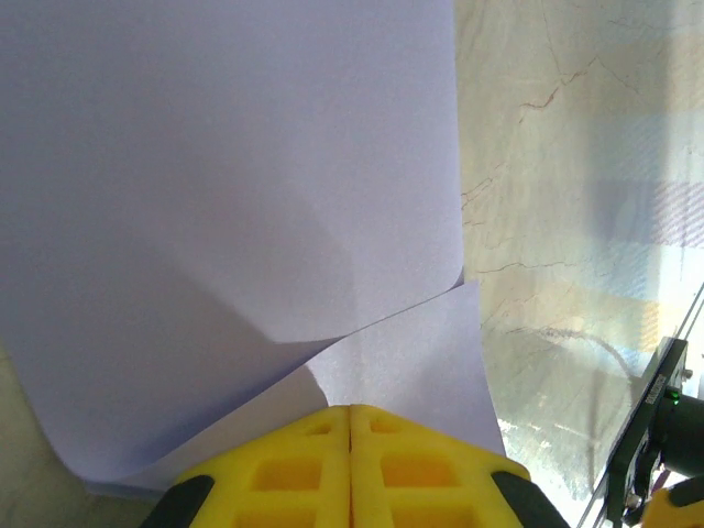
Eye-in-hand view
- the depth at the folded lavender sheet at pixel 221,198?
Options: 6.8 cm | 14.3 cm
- 6.8 cm
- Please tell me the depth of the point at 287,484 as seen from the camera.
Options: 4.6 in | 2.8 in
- 2.8 in
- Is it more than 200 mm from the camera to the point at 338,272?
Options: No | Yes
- No
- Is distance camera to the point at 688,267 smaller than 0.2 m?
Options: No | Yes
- No
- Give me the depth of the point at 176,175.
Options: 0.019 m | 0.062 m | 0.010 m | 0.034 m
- 0.062 m
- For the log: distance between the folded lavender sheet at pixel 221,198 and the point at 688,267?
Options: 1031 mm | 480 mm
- 480 mm
